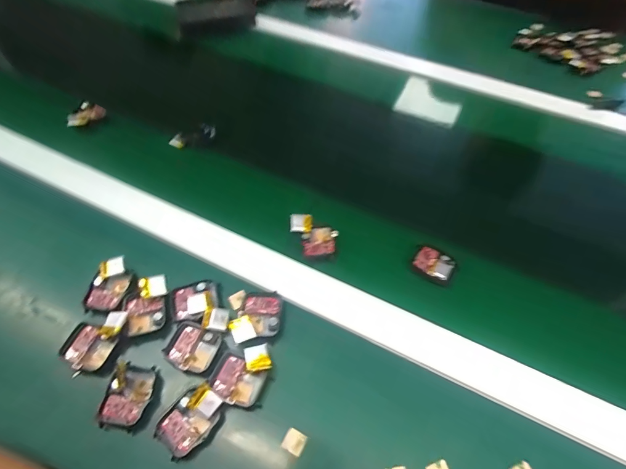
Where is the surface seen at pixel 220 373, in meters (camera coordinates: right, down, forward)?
(-0.077, 0.116, 0.295)

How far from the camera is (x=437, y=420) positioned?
1.570 feet

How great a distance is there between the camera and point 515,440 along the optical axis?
44.0 cm

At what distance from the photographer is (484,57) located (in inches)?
39.01

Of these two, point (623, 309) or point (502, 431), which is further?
point (623, 309)

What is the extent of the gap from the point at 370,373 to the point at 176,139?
410 millimetres

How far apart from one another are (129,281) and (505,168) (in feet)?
3.331

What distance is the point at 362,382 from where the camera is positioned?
493mm

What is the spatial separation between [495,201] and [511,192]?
0.161 ft

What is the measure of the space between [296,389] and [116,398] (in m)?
0.244

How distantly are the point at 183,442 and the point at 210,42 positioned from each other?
2.004ft

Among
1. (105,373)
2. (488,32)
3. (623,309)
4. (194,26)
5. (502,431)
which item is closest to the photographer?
(105,373)

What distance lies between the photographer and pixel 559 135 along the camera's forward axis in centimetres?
96.2

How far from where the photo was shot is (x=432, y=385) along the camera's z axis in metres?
0.491

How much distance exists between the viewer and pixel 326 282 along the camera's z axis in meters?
0.503

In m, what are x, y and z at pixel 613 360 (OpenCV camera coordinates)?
(0.484, 0.204, 0.572)

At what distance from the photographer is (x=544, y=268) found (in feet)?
3.214

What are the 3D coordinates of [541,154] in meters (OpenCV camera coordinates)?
(0.622, -0.217, 0.963)

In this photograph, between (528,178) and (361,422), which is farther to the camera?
(528,178)

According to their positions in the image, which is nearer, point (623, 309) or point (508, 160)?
point (623, 309)

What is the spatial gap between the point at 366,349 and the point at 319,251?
205mm

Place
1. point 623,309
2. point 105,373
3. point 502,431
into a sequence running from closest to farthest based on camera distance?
point 105,373
point 502,431
point 623,309

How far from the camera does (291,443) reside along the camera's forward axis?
27.3 centimetres
